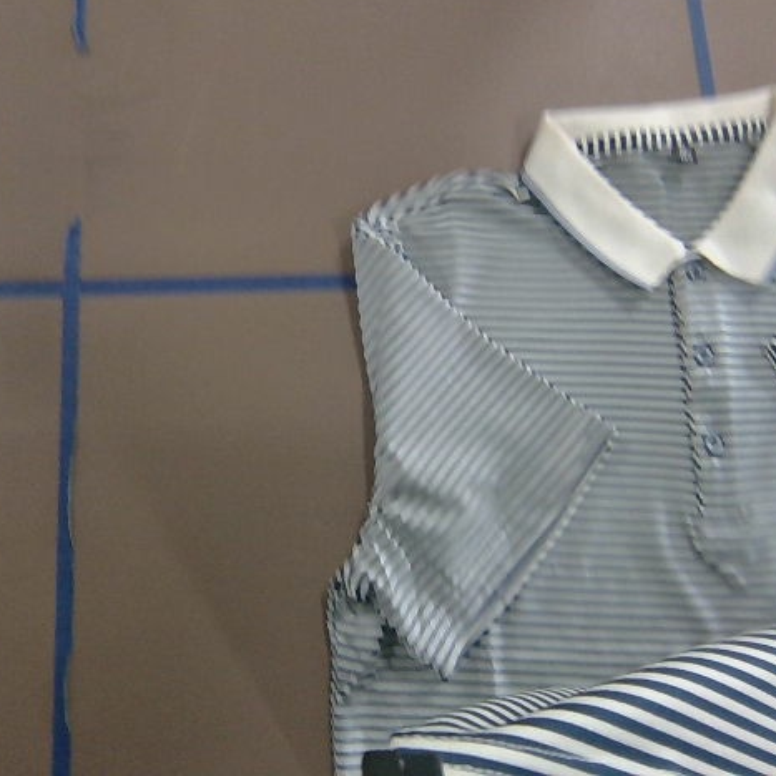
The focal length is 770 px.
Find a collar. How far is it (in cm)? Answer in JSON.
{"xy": [748, 236], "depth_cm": 47.5}
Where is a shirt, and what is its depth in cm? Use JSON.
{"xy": [610, 494], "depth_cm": 44.5}
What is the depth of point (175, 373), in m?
0.44
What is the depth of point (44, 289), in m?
0.45
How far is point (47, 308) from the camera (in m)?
0.45
